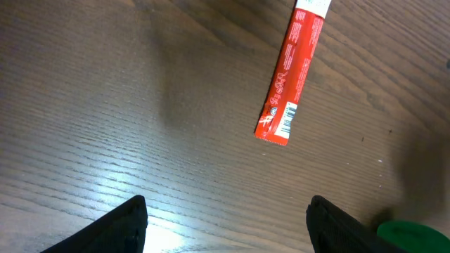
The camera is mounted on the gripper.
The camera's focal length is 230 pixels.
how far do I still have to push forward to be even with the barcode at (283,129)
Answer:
~123 mm
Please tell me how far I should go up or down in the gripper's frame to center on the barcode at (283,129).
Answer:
26 mm down
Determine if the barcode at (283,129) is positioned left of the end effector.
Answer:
no
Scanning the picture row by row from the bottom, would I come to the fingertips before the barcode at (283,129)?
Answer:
yes
